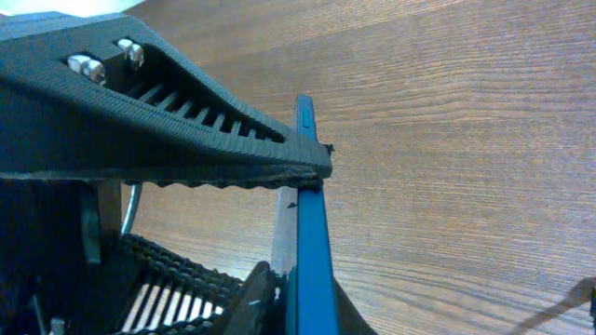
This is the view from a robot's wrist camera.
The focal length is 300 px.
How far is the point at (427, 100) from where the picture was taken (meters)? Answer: 0.272
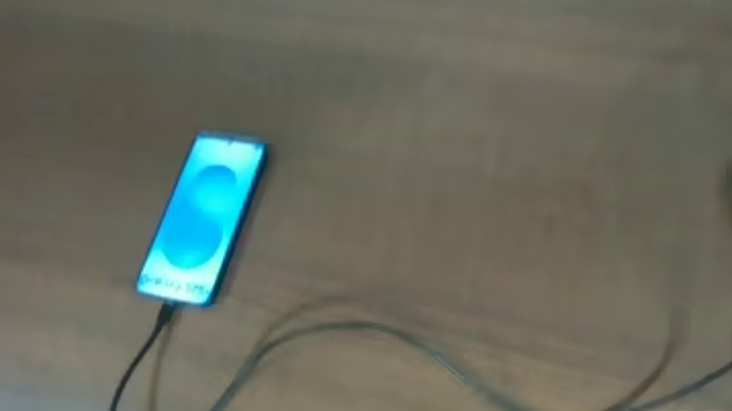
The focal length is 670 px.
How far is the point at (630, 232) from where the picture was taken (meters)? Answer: 0.528
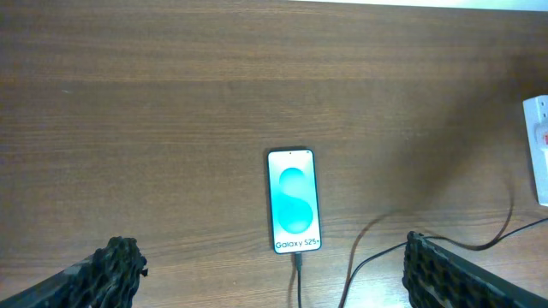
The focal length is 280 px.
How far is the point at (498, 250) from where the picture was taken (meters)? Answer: 0.492
